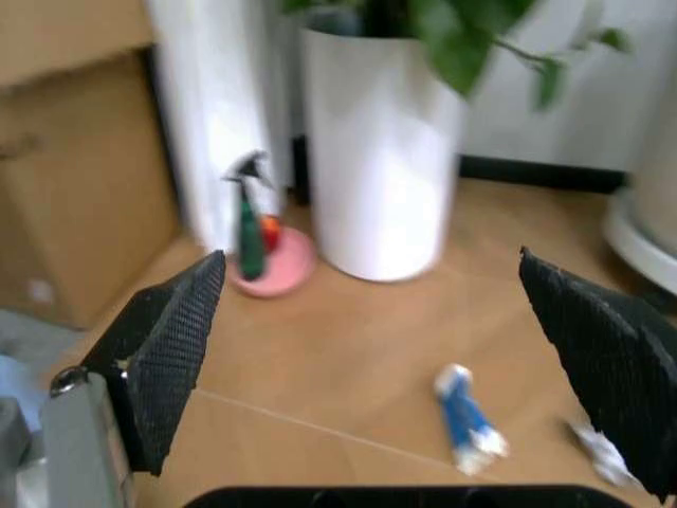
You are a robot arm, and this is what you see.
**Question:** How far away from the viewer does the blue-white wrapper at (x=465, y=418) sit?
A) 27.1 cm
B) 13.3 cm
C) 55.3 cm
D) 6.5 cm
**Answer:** C) 55.3 cm

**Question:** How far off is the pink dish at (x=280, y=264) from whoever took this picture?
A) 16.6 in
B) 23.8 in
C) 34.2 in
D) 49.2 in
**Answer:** C) 34.2 in

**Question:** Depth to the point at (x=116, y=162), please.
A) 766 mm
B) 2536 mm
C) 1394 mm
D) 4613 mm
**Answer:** A) 766 mm

